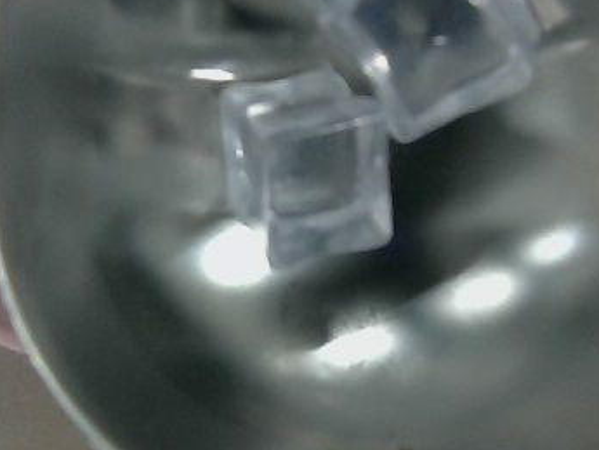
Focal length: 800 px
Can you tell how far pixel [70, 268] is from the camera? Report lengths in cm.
11.0 cm.
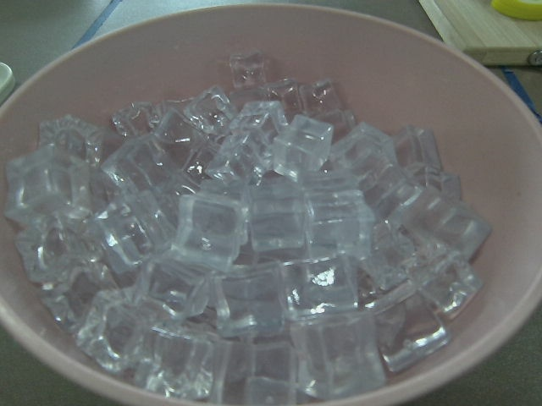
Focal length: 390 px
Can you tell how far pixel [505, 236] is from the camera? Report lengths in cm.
14.9 cm.
